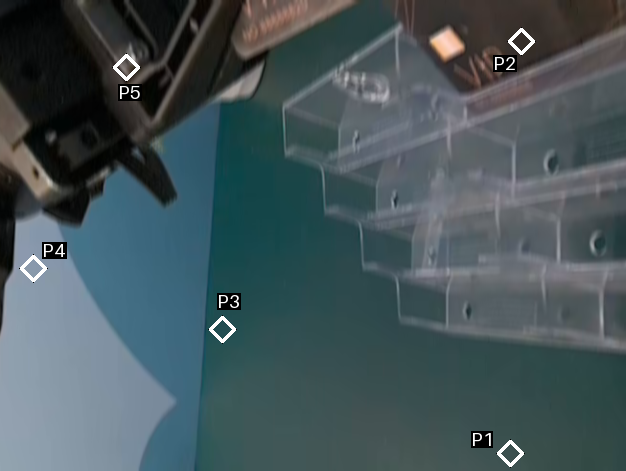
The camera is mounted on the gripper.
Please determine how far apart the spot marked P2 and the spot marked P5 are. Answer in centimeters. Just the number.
11.9
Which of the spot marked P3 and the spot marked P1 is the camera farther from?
spot marked P3
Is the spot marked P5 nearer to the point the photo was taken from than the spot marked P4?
Yes
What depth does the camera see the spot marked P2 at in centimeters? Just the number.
20.1
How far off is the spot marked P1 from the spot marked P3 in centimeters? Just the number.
45.8
